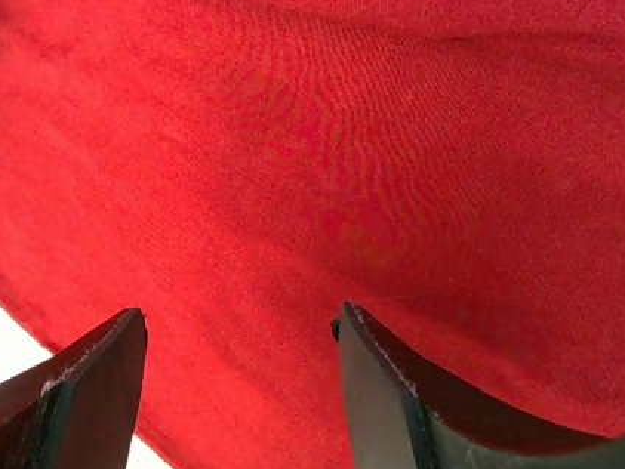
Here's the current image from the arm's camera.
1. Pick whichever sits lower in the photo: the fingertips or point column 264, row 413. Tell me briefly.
In the photo, point column 264, row 413 appears lower than the fingertips.
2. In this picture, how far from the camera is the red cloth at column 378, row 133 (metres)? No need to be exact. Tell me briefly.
Around 0.15 m.
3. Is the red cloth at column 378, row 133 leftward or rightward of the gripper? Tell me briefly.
Right, that's it.
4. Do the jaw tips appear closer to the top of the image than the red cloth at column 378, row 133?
No.
